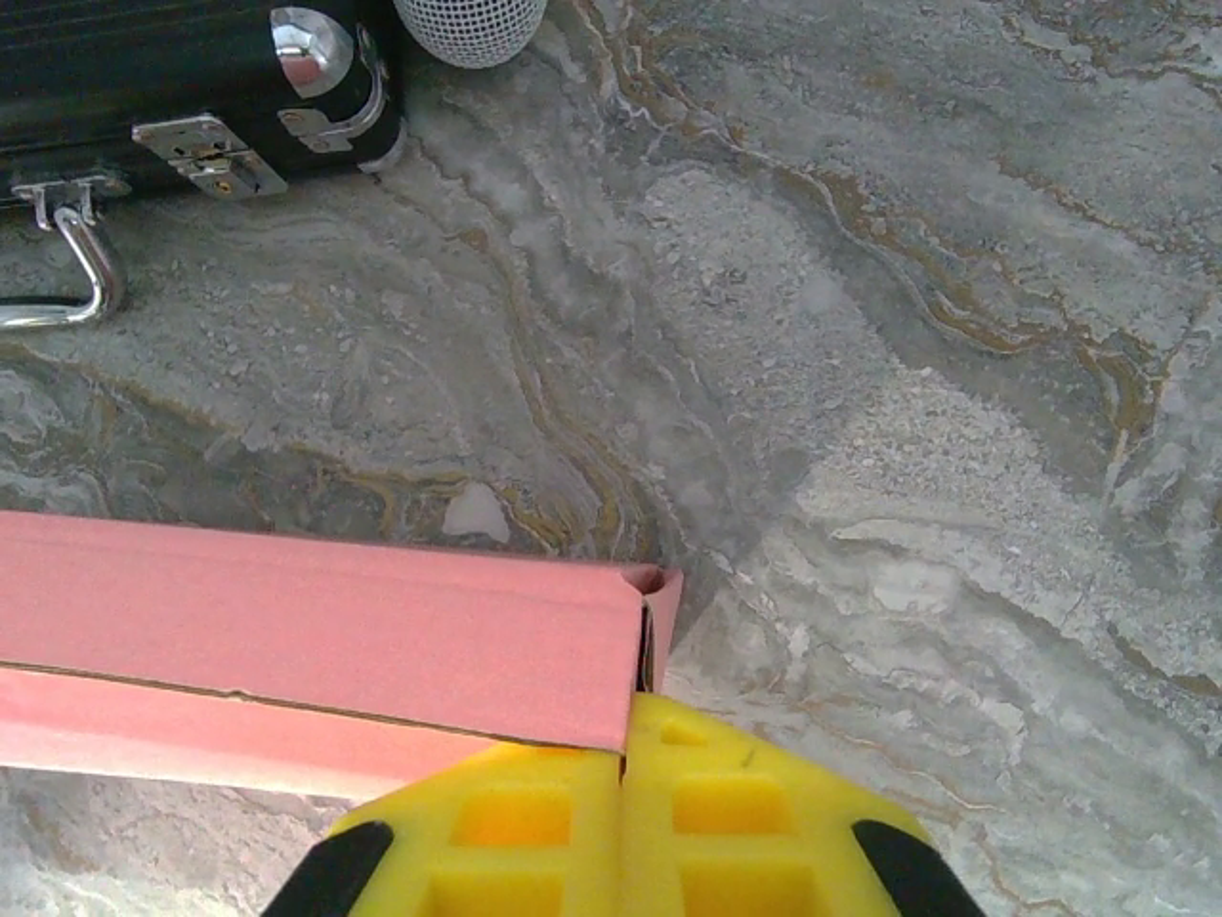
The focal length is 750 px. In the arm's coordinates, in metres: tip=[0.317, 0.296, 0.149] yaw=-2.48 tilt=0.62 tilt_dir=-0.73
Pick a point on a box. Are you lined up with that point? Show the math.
Box: pixel (172, 650)
Spot straight below the gripper: (676, 652)
Offset right in the picture ≈ -0.049 m
Offset up in the picture ≈ 0.012 m
Picture right, in the arm's axes = (cos(yaw), sin(yaw)) = (cos(-2.48), sin(-2.48)) = (-0.789, -0.614)
Picture up, in the arm's axes = (-sin(yaw), cos(yaw)) = (0.614, -0.789)
Move = offset right × picture right + offset up × picture up = -0.049 × (-0.789, -0.614) + 0.012 × (0.614, -0.789) = (0.046, 0.021) m
Target = tip + move = (0.317, 0.296) + (0.046, 0.021) = (0.363, 0.317) m
Distance to move = √(0.046² + 0.021²) = 0.051 m
Lined up (within 0.02 m)? 0.051 ≥ 0.02, so no
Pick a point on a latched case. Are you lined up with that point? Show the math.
Latched case: pixel (231, 100)
Spot straight below the gripper: (676, 652)
Offset right in the picture ≈ -0.113 m
Offset up in the picture ≈ 0.151 m
Picture right, in the arm's axes = (cos(yaw), sin(yaw)) = (cos(-2.48), sin(-2.48)) = (-0.789, -0.614)
Picture up, in the arm's axes = (-sin(yaw), cos(yaw)) = (0.614, -0.789)
Move = offset right × picture right + offset up × picture up = -0.113 × (-0.789, -0.614) + 0.151 × (0.614, -0.789) = (0.182, -0.050) m
Target = tip + move = (0.317, 0.296) + (0.182, -0.050) = (0.499, 0.246) m
Distance to move = √(0.182² + (-0.050)²) = 0.189 m
Lined up (within 0.02 m)? 0.189 ≥ 0.02, so no
